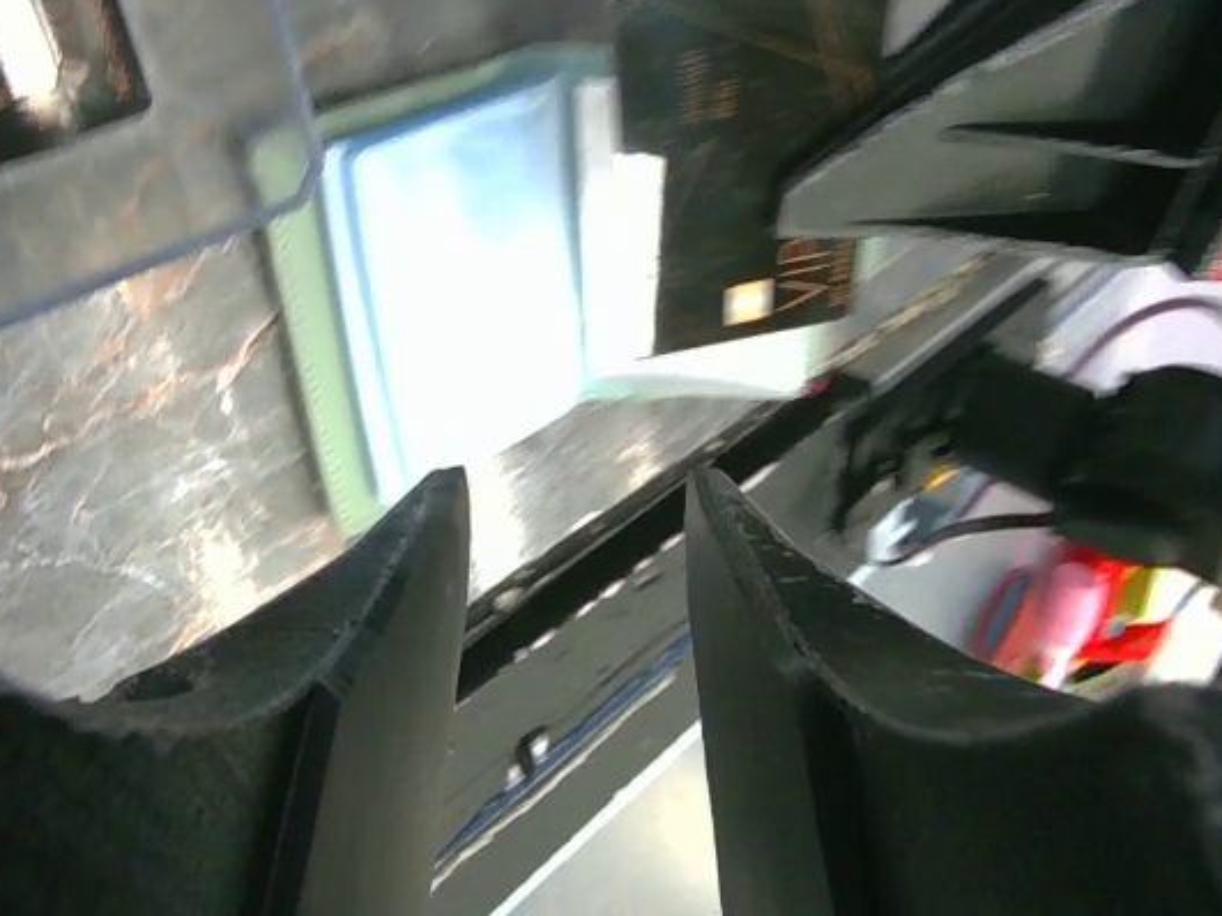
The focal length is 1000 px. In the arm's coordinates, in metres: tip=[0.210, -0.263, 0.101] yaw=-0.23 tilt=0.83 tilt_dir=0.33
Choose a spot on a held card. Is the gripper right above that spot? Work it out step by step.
Held card: pixel (749, 157)
Going straight down, the gripper lands at: (257, 293)
Error right in the picture ≈ 0.074 m
Error up in the picture ≈ 0.030 m
Picture right, in the arm's axes = (cos(yaw), sin(yaw)) = (cos(-0.23), sin(-0.23)) = (0.974, -0.228)
Picture up, in the arm's axes = (-sin(yaw), cos(yaw)) = (0.228, 0.974)
Move = error right × picture right + error up × picture up = 0.074 × (0.974, -0.228) + 0.030 × (0.228, 0.974) = (0.079, 0.012) m
New position = tip + move = (0.210, -0.263) + (0.079, 0.012) = (0.289, -0.251) m
Length of the move = √(0.079² + 0.012²) = 0.080 m
Lined up (within 0.02 m)? 0.080 ≥ 0.02, so no
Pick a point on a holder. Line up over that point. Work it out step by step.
Holder: pixel (461, 272)
Going straight down, the gripper lands at: (257, 293)
Error right in the picture ≈ 0.052 m
Error up in the picture ≈ -0.009 m (measured parallel to the ground, though from here the point appears above the landing spot)
Picture right, in the arm's axes = (cos(yaw), sin(yaw)) = (cos(-0.23), sin(-0.23)) = (0.974, -0.228)
Picture up, in the arm's axes = (-sin(yaw), cos(yaw)) = (0.228, 0.974)
Move = error right × picture right + error up × picture up = 0.052 × (0.974, -0.228) + (-0.009) × (0.228, 0.974) = (0.049, -0.021) m
New position = tip + move = (0.210, -0.263) + (0.049, -0.021) = (0.259, -0.284) m
Length of the move = √(0.049² + (-0.021)²) = 0.053 m
Lined up before the move (within 0.02 m)? 0.053 ≥ 0.02, so no
